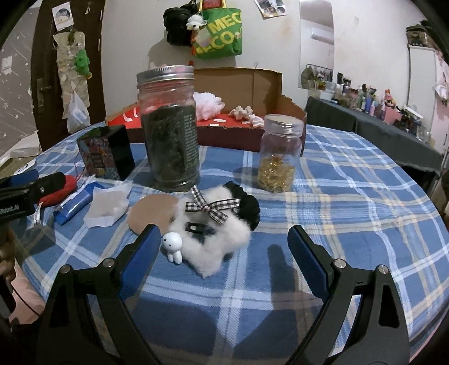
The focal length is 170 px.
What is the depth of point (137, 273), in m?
0.071
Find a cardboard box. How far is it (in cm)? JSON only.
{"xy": [254, 88], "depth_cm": 42.8}
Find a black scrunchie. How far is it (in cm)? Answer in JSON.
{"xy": [248, 212], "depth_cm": 11.8}
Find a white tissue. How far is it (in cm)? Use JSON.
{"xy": [109, 203], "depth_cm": 15.1}
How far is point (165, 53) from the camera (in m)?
1.051
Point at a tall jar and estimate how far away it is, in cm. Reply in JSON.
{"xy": [165, 89], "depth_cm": 12.6}
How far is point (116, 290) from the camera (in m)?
0.048
